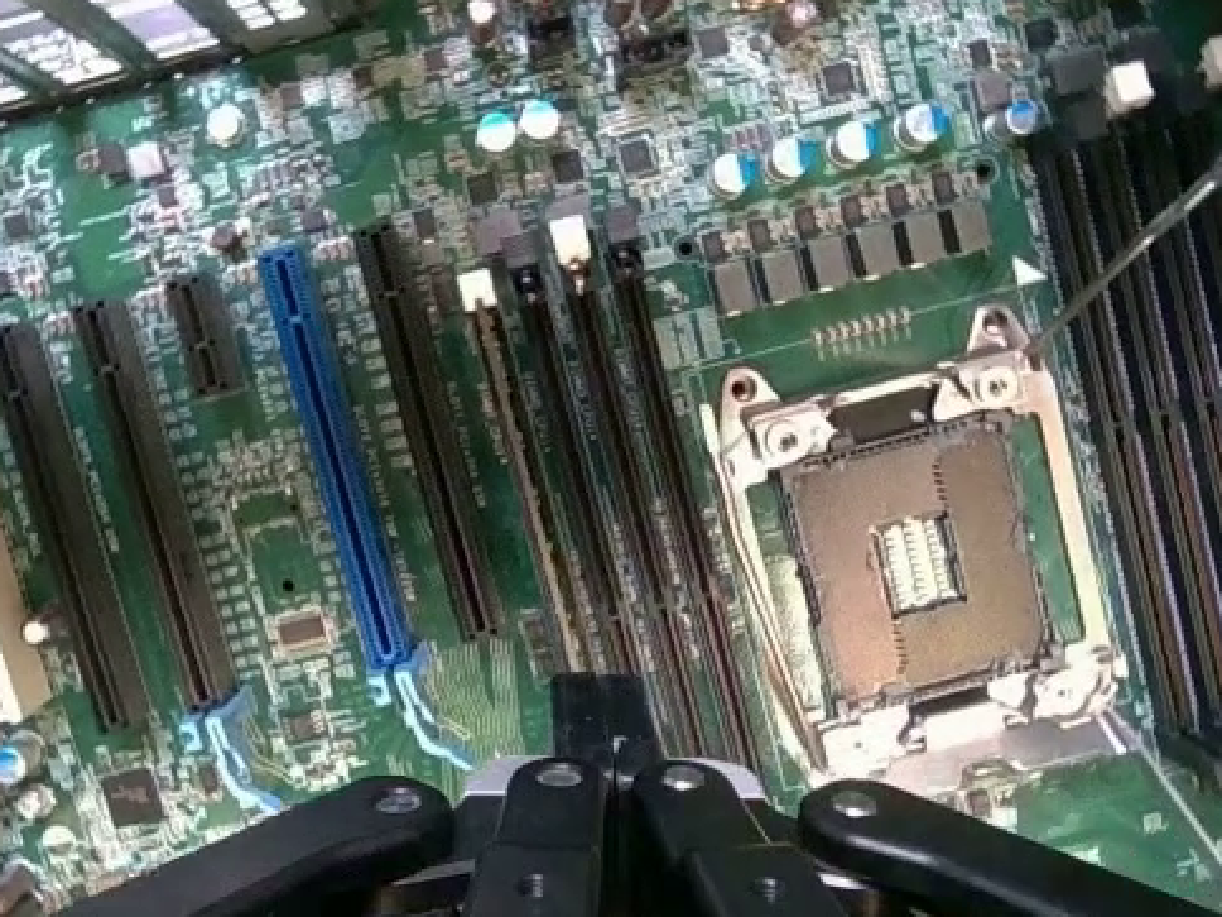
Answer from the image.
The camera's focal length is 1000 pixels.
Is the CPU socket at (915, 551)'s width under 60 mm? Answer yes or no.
no
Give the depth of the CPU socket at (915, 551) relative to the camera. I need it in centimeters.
21.8
